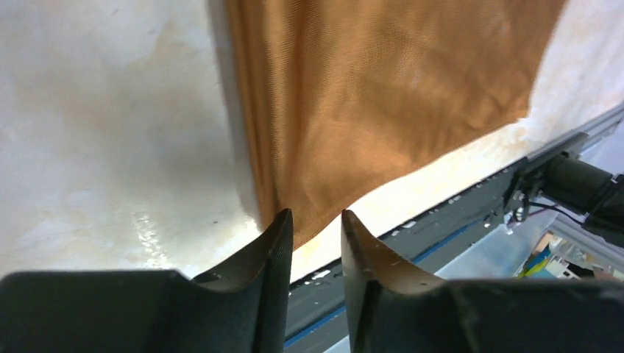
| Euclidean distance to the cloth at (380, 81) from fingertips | 3.0 inches. |
